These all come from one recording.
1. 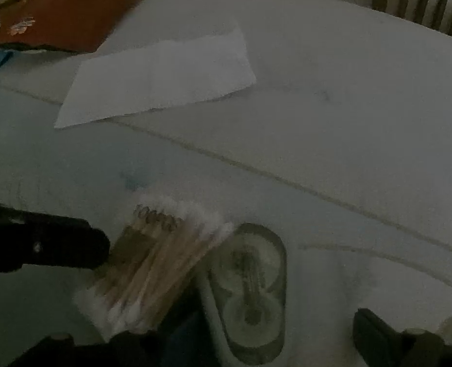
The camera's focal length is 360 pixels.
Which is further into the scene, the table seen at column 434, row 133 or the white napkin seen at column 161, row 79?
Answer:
white napkin
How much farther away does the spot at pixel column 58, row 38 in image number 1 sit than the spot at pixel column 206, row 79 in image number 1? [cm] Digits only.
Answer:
6.4
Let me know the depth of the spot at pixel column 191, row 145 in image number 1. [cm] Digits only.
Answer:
24.2
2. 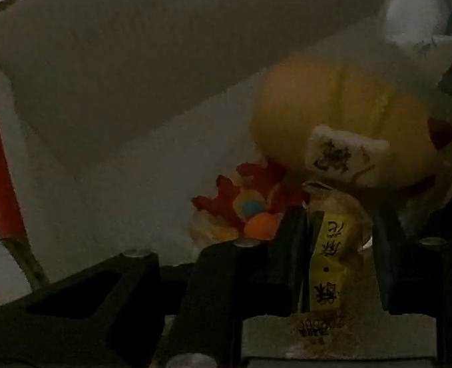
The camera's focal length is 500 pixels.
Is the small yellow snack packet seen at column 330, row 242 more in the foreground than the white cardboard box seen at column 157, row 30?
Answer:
Yes
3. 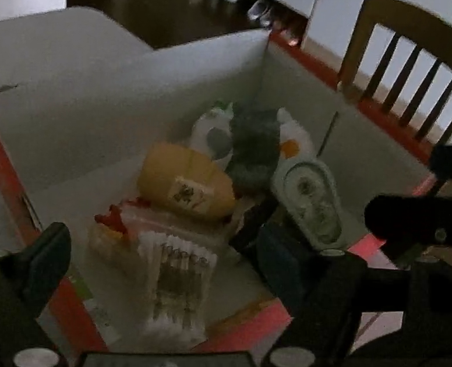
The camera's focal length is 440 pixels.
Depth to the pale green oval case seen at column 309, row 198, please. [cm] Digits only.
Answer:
34.2
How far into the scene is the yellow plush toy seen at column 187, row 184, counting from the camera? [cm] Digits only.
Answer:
30.2
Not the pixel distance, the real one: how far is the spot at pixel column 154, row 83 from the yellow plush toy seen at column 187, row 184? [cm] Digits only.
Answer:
10.9
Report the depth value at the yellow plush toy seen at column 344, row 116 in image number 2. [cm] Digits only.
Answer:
17.4
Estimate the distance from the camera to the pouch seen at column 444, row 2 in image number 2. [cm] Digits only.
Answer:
17.7
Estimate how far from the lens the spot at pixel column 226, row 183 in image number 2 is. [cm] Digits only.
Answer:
20.7
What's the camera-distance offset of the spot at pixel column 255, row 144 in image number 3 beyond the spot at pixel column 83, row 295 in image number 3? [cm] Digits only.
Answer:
8.2
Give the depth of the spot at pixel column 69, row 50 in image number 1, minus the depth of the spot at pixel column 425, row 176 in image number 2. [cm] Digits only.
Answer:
17.4
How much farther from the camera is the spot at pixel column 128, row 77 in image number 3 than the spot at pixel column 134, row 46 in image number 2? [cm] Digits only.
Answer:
11.1
